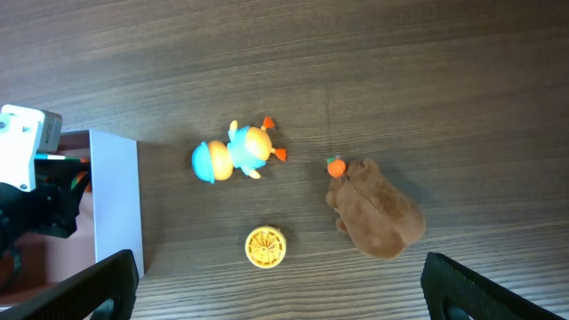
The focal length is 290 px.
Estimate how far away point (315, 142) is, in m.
0.394
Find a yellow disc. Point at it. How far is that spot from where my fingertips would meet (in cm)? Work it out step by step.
Where the fingertips would meet: at (281, 265), depth ≈ 9.5 cm
Yellow disc: at (265, 244), depth ≈ 36.1 cm
Forward = object depth - fingertip depth = 36.1 - 9.5 = 26.6 cm
Right of the fingertips ≈ -2.0 cm
Down from the fingertips ≈ 7.2 cm
Total distance = √(forward² + right² + down²) = √(26.6² + (-2.0)² + 7.2²) = 27.6 cm
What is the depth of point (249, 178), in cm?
39.6
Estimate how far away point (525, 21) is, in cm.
38.7
